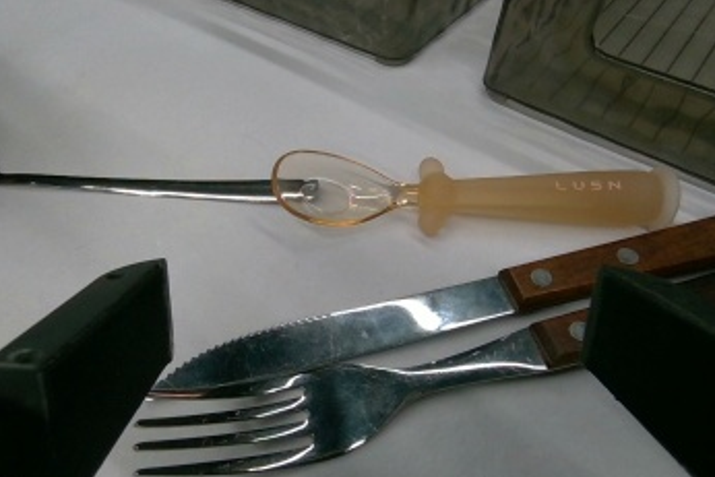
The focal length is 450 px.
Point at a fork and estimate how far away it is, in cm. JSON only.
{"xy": [348, 397], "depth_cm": 11.9}
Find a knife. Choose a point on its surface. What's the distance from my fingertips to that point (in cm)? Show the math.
Where the fingertips would meet: at (365, 269), depth ≈ 11.2 cm
Knife: at (306, 343), depth ≈ 12.9 cm
Ahead = object depth - fingertip depth = 12.9 - 11.2 = 1.7 cm
Right of the fingertips ≈ -1.6 cm
Down from the fingertips ≈ 2.2 cm
Total distance = √(ahead² + right² + down²) = √(1.7² + (-1.6)² + 2.2²) = 3.2 cm
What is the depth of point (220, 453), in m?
0.114
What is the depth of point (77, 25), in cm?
25.4
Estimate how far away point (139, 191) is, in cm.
17.3
